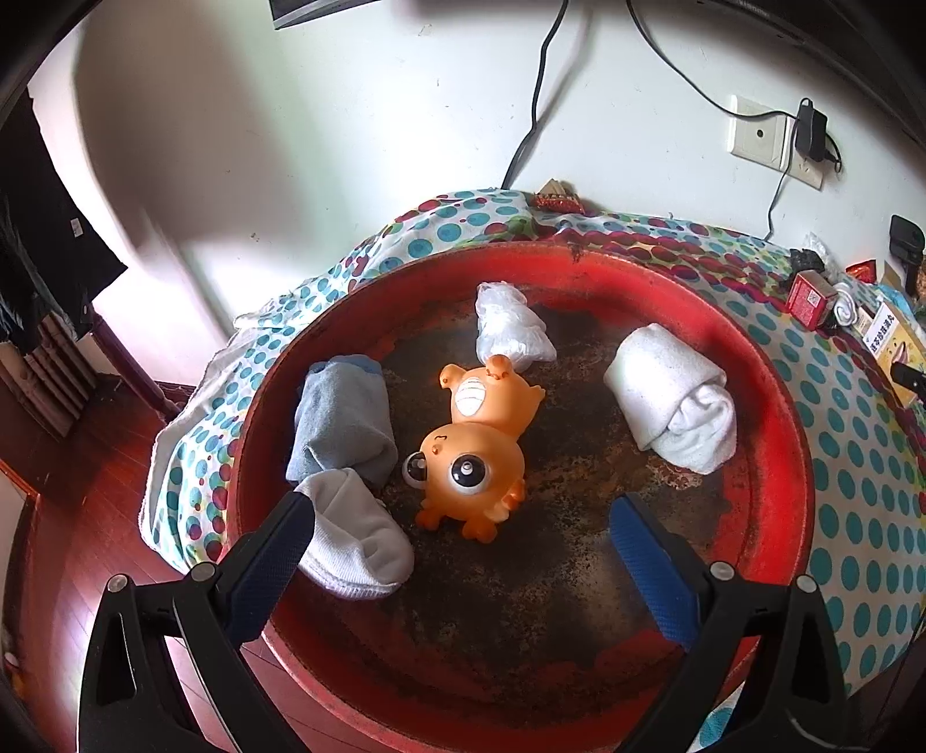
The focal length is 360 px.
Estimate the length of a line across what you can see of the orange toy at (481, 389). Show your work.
Actual size ≈ 5.1 cm
Edges: (440, 379), (538, 405)
Apparent size = sqrt((538 - 440)^2 + (405 - 379)^2) = 101 px
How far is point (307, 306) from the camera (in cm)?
52.5
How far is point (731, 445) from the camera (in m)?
0.145
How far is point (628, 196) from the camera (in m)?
0.372
